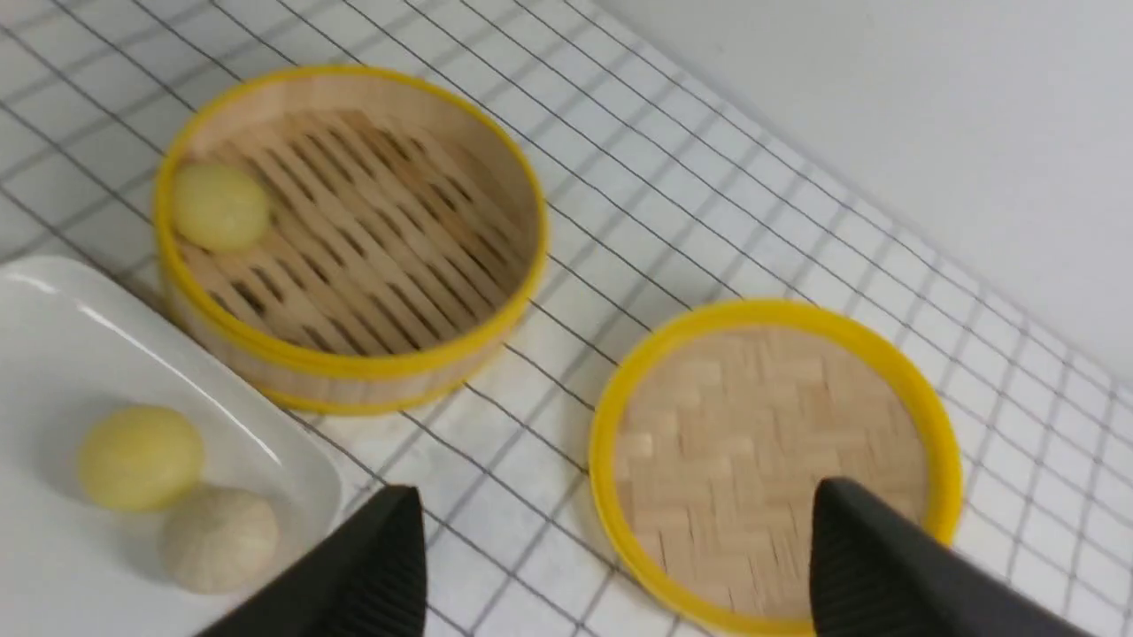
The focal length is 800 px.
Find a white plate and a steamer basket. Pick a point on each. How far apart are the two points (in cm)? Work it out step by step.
White plate: pixel (96, 356), depth ≈ 43.7 cm
Steamer basket: pixel (356, 315), depth ≈ 47.5 cm
Offset across the image ≈ 13.2 cm
Depth offset = 47.5 - 43.7 = 3.8 cm
Distance = √(offset across the image² + depth offset²) = √(13.2² + 3.8²) = 13.7 cm
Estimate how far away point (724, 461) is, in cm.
50.5
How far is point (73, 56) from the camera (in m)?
0.543
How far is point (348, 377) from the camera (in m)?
0.426
